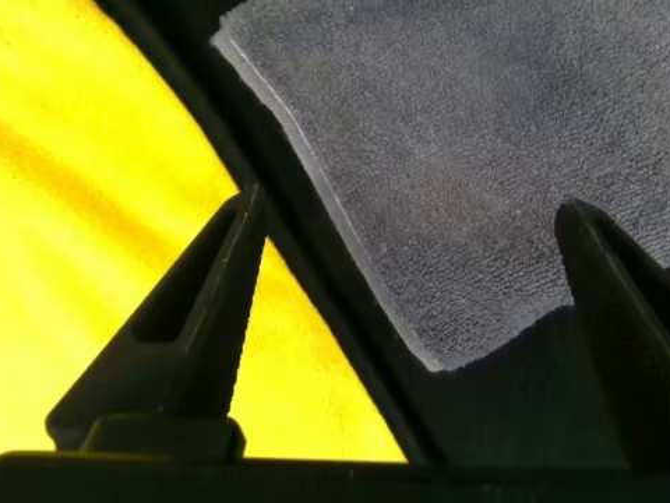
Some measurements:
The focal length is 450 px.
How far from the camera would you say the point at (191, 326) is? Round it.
~9 cm
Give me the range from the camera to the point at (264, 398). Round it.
~20 cm
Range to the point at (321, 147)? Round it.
~17 cm
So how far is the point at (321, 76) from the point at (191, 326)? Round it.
~11 cm
